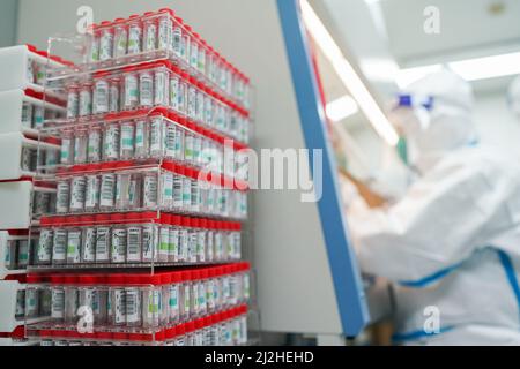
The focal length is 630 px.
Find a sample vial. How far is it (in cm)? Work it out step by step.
Location: (130, 90)
Endpoints: (128, 110), (132, 68)
Size in the image = √((132 − 128)² + (110 − 68)²) = 42 px
Actual size ≈ 7.0 cm
Distance from the camera = focal length × actual size ÷ size in the image = 630 × 7.0 ÷ 42 = 105.0 cm
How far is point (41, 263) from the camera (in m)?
1.059
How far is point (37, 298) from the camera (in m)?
1.065
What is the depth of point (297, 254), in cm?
130.9
